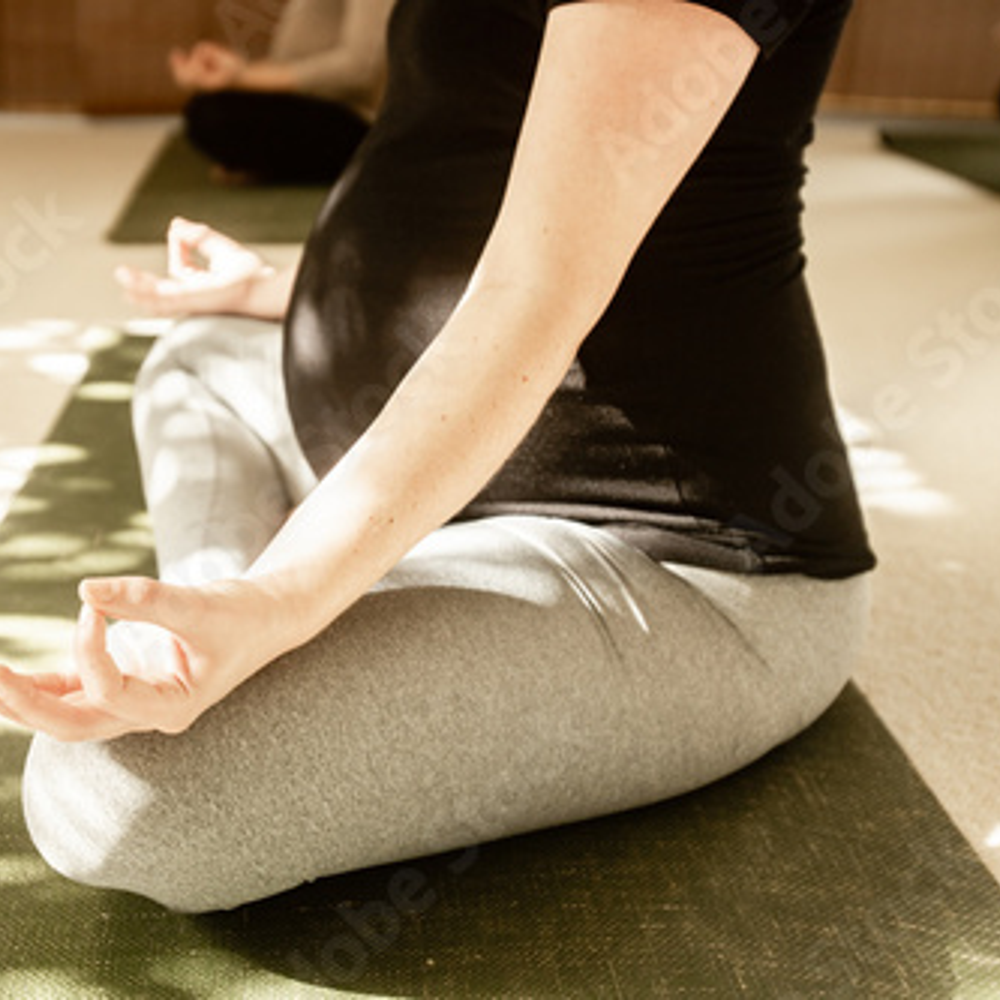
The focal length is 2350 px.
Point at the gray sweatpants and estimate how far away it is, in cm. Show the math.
Location: (415, 674)
Edges: (37, 740), (854, 656)
Span in pixels = √((854 − 37)² + (740 − 656)²) = 821 px
Real span ≈ 61.6 cm
Distance = focal length × real span / span in pixels = 2350 × 61.6 / 821 = 176.3 cm
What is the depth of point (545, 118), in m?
1.63
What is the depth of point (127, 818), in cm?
166.8
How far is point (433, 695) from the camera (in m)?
1.72
